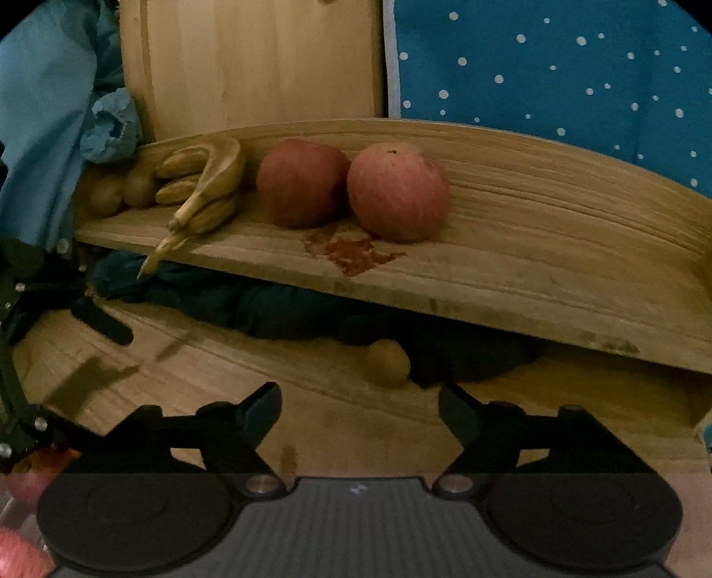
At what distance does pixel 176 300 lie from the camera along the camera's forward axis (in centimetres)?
25.6

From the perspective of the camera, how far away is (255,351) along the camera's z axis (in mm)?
229

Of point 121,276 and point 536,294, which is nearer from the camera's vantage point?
point 536,294

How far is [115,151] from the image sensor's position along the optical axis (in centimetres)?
27.2

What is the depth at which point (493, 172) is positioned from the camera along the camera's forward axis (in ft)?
0.676

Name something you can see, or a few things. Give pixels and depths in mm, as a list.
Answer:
- raised light-wood shelf (556,276): 168 mm
- reddish stain (352,251): 197 mm

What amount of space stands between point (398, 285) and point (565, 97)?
19.0 centimetres

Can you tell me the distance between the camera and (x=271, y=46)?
212 millimetres

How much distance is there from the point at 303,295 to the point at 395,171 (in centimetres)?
9.2

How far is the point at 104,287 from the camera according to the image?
275 millimetres

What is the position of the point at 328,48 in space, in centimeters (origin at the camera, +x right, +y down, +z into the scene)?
(-2.4, -20.4, 19.9)

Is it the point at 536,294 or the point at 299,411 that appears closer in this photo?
the point at 536,294

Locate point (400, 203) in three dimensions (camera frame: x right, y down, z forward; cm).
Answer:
(2.3, -5.9, 17.8)

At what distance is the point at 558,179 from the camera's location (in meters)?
0.190

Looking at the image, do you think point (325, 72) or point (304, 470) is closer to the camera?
point (304, 470)

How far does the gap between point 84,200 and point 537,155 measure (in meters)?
0.490

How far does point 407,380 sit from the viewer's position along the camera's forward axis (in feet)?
0.668

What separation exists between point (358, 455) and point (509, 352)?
10.5 cm
